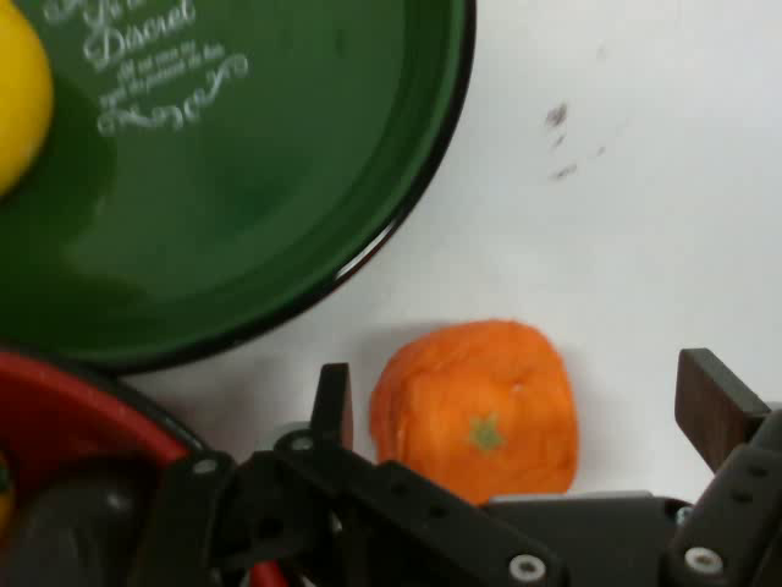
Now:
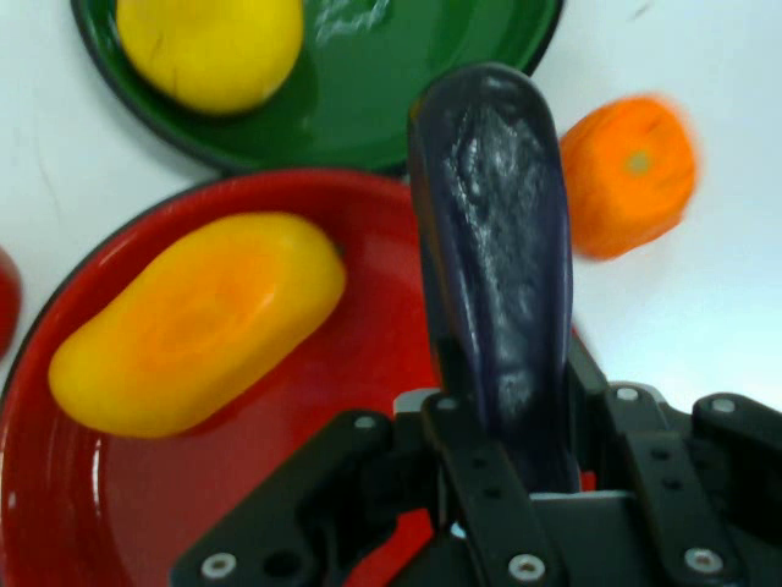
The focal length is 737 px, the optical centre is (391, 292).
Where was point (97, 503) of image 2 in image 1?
out of view
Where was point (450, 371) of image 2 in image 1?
out of view
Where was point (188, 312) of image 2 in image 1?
out of view
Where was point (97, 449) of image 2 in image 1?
out of view
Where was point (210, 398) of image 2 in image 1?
out of view
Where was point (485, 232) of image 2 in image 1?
out of view
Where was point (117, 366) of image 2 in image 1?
out of view
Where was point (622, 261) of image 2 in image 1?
hidden
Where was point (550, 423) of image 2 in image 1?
out of view
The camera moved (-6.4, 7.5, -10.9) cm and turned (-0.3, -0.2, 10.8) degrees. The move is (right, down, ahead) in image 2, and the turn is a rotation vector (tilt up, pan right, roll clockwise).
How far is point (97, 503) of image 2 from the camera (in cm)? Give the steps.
Same point in image 1: out of view, so can't triangulate
Estimated depth ≈ 30.0 cm
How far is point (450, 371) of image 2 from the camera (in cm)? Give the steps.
Same point in image 1: out of view, so can't triangulate
Estimated depth ≈ 16.9 cm
